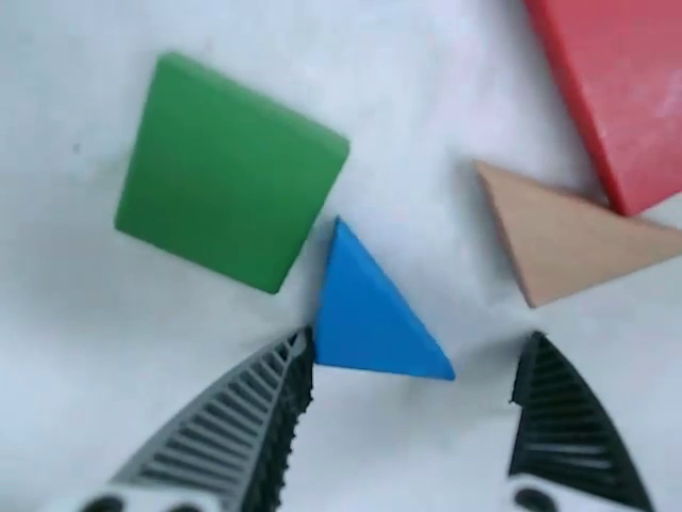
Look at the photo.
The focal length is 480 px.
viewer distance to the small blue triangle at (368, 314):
4 in
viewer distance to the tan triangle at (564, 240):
4 in
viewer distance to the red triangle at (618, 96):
3 in
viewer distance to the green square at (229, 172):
4 in
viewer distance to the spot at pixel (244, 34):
4 in
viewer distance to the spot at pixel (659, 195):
4 in
